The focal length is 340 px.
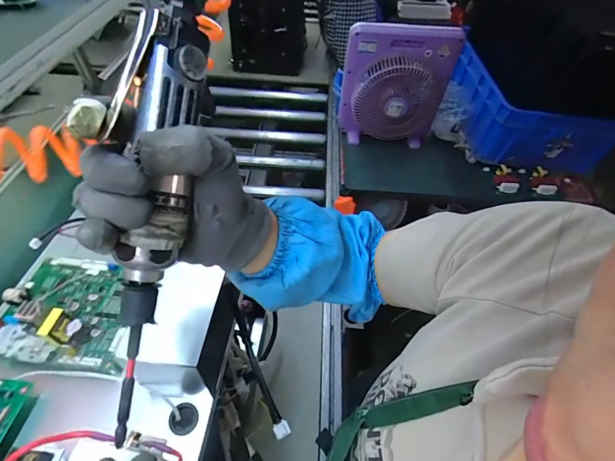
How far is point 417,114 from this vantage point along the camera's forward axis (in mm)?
1040

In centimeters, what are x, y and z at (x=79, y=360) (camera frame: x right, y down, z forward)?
(-24.0, 13.7, 35.4)

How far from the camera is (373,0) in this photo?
51.03 inches

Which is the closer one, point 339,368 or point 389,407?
point 389,407

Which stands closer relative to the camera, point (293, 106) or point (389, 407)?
point (389, 407)

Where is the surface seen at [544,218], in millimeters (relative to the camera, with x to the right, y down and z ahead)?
(160, -8, 226)

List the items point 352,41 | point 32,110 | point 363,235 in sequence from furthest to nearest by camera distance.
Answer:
point 32,110, point 352,41, point 363,235

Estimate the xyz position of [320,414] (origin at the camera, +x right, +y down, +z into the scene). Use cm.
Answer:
(2.5, 36.1, 66.0)

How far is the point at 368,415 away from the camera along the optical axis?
27.0 cm

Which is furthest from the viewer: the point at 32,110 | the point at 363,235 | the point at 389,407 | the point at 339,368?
the point at 32,110

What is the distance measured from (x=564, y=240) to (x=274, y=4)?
134.6cm

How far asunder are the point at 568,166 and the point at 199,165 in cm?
126.9

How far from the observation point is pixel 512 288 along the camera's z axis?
21.7 cm

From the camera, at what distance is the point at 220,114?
1.283 meters

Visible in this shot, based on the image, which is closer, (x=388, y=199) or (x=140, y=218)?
(x=140, y=218)

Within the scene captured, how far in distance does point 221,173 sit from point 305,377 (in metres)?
0.592

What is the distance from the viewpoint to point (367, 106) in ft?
3.384

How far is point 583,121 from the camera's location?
951 millimetres

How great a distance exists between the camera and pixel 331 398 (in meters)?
0.668

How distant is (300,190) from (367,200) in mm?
213

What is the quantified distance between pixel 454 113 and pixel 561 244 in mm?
1106

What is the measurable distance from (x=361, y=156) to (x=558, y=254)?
3.085ft

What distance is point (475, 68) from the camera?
1127mm
